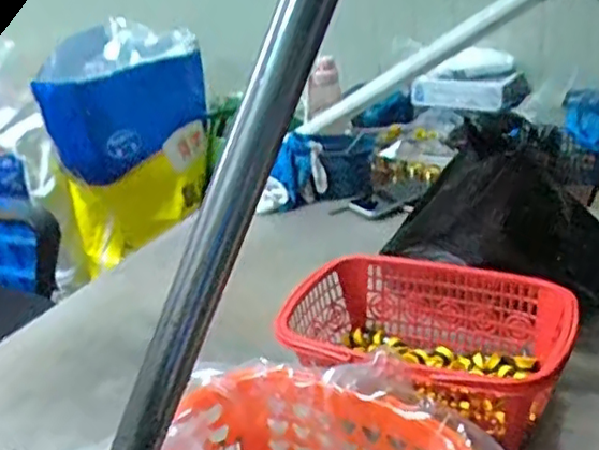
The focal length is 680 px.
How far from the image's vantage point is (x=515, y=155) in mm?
688

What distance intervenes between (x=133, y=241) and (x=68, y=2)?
0.813m

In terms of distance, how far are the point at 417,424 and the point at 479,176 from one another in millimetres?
339

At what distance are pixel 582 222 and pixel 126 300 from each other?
0.591m

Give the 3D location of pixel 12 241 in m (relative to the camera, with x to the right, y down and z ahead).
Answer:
(-0.793, 0.044, 1.874)

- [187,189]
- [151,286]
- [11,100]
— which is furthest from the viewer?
[11,100]

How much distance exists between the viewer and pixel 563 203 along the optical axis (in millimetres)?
731

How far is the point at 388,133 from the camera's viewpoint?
149.4 cm

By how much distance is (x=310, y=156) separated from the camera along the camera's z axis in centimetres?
120.9

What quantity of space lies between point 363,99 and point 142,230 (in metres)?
0.626

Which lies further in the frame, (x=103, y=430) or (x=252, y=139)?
(x=103, y=430)

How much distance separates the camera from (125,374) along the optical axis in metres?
0.818

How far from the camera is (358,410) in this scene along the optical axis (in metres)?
0.540

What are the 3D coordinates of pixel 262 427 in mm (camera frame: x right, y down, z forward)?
(-33, 183, 608)

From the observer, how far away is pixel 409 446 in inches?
20.53

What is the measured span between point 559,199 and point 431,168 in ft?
1.815

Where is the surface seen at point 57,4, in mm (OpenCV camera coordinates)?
(-723, -658, 2032)

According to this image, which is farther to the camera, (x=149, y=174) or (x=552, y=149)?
(x=149, y=174)

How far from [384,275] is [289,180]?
1.556 feet

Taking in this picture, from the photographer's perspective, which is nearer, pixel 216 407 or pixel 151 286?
pixel 216 407

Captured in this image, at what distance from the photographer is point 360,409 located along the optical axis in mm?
538

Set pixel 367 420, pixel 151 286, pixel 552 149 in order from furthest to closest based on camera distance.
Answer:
pixel 552 149 > pixel 151 286 > pixel 367 420

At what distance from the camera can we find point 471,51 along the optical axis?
4.856ft
